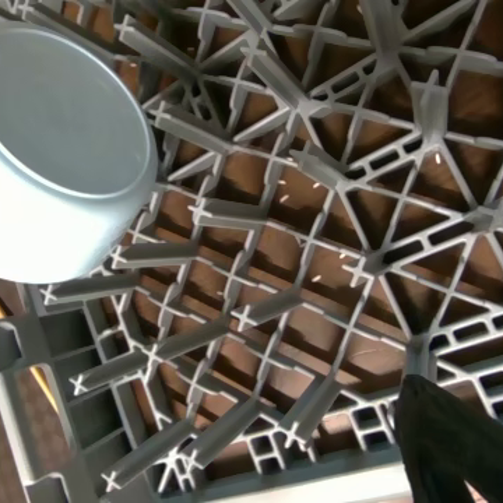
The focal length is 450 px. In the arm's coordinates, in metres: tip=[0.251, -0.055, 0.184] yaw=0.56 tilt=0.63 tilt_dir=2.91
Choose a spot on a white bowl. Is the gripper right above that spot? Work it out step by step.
White bowl: pixel (17, 148)
Going straight down, the gripper lands at: (346, 310)
Gap right in the picture ≈ -0.088 m
Gap up in the picture ≈ 0.071 m
Picture right, in the arm's axes = (cos(yaw), sin(yaw)) = (cos(0.56), sin(0.56)) = (0.847, 0.531)
Picture up, in the arm's axes = (-sin(yaw), cos(yaw)) = (-0.531, 0.847)
Move = gap right × picture right + gap up × picture up = -0.088 × (0.847, 0.531) + 0.071 × (-0.531, 0.847) = (-0.112, 0.013) m
Target = tip + move = (0.251, -0.055) + (-0.112, 0.013) = (0.139, -0.042) m
Distance to move = √((-0.112)² + 0.013²) = 0.113 m
Lined up (within 0.02 m)? 0.113 ≥ 0.02, so no
